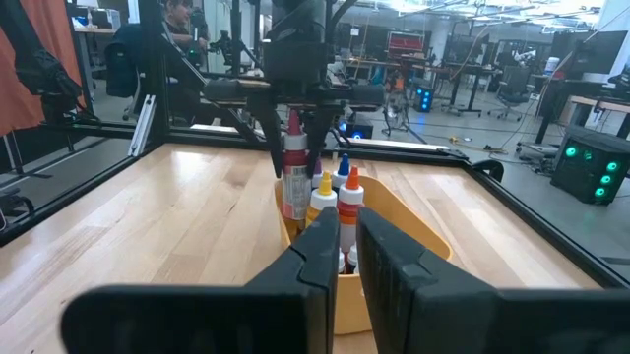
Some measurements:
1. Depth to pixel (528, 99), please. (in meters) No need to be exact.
approximately 4.29 m
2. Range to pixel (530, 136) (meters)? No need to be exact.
approximately 4.24 m
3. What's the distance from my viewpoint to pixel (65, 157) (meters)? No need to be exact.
approximately 2.86 m
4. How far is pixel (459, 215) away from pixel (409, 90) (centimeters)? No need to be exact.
approximately 425 cm
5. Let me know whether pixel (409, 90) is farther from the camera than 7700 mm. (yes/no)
no
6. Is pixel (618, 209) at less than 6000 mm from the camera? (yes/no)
yes
